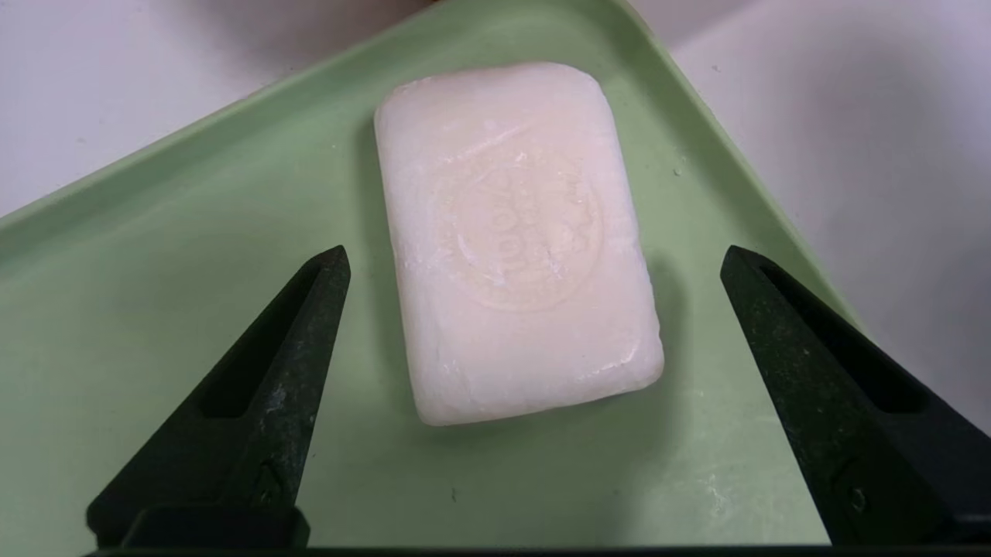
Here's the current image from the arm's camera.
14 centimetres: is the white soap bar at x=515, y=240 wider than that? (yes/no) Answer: no
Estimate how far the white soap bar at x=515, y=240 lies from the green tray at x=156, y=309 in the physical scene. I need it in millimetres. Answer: 101 millimetres
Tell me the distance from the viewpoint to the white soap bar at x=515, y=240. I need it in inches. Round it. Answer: 5 inches
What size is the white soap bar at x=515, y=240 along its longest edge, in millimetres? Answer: 84 millimetres
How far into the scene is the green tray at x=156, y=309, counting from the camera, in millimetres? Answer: 136 millimetres
